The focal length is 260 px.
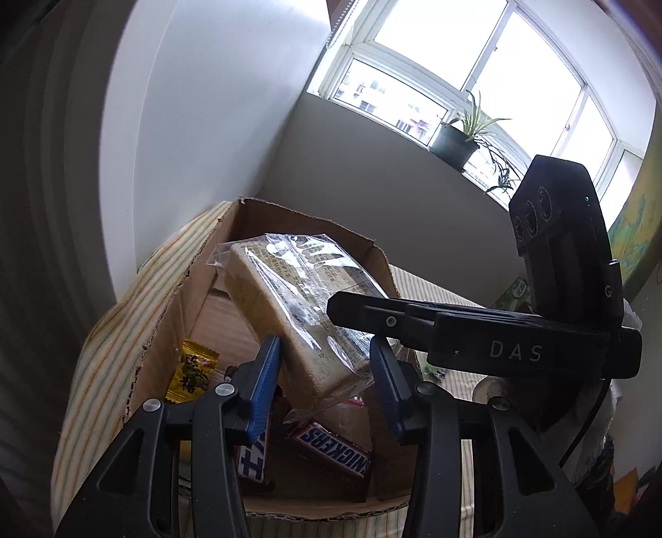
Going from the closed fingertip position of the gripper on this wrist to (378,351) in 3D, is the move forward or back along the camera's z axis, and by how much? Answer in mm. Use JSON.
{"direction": "back", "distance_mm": 28}

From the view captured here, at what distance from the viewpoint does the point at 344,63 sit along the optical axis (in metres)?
1.000

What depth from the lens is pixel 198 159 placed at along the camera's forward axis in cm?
22.4

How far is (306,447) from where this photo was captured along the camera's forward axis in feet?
0.416

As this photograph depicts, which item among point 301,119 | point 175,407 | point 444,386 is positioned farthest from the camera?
point 301,119

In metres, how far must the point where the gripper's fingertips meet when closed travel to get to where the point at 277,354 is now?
0.031

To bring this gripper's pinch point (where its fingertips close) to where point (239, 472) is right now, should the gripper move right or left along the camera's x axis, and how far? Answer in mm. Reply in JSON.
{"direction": "left", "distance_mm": 46}

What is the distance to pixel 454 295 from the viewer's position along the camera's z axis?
0.424 m

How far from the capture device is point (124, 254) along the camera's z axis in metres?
0.140

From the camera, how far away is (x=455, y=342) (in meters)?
0.074

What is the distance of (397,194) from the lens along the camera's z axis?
2.418 ft

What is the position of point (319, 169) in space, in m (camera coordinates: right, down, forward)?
(-0.020, -0.308, 0.702)

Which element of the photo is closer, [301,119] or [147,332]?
[147,332]

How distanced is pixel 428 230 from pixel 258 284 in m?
0.790

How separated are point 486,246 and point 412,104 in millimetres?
941

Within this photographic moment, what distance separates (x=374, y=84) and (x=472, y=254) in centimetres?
105.4

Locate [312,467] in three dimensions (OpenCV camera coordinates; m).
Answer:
(-0.009, 0.121, 0.127)

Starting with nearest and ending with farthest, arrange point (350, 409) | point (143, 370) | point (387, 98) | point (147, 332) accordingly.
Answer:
point (143, 370) < point (147, 332) < point (350, 409) < point (387, 98)

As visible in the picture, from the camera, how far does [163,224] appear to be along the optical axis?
0.206 metres

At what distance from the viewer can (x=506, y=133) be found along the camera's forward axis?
1.144 meters

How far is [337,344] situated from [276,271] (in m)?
0.052

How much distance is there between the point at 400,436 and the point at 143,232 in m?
0.222

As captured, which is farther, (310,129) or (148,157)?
(310,129)

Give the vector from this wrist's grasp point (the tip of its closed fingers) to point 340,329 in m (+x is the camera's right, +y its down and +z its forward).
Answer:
(0.008, -0.006, 0.003)

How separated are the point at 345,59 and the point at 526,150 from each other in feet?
4.354

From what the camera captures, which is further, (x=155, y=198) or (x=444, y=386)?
(x=444, y=386)

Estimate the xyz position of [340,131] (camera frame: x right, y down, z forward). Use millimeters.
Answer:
(40, -402, 633)
